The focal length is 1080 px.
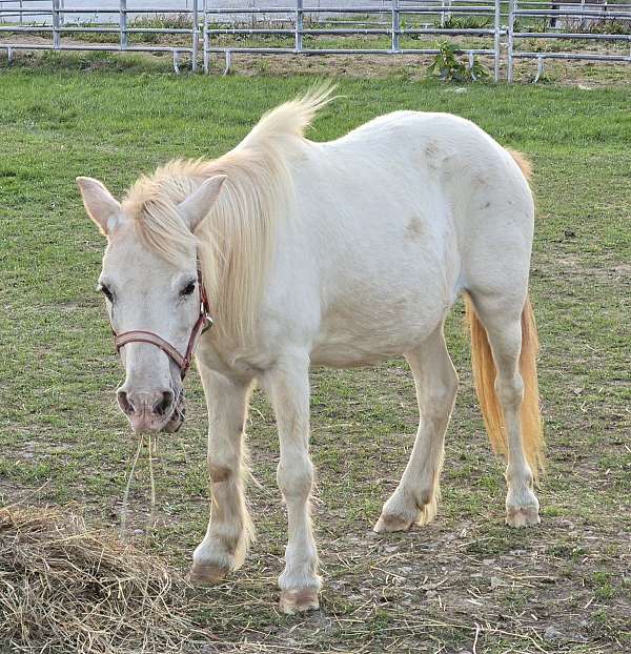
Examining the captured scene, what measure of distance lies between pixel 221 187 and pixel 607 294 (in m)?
4.85

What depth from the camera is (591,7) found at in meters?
26.3

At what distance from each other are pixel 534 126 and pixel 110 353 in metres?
7.78

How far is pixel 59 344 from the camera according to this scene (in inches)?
268

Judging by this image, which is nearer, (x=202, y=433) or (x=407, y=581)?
(x=407, y=581)

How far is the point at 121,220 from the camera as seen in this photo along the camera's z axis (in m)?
3.47

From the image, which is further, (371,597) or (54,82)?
(54,82)

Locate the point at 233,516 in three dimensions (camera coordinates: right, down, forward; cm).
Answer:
(-32, 74, 421)

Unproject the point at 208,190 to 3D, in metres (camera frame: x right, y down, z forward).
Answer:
(-0.34, -0.44, 3.50)

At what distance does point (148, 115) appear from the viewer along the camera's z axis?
1367 cm

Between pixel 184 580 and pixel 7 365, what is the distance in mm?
2860

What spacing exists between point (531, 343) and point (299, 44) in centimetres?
1247

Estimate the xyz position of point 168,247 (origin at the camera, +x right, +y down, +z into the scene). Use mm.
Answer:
(-459, -248, 3393)

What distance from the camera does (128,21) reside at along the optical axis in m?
23.1

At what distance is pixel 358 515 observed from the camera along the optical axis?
471 centimetres

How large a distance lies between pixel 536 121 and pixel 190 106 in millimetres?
4362

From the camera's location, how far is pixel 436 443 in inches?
188

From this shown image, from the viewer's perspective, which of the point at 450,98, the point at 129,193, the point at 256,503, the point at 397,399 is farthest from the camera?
the point at 450,98

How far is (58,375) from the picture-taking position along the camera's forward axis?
6.27 meters

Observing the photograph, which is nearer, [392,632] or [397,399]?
[392,632]

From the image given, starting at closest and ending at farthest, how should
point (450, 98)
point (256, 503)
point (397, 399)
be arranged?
point (256, 503), point (397, 399), point (450, 98)

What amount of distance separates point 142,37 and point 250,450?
1521 cm

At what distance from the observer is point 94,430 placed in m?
5.53
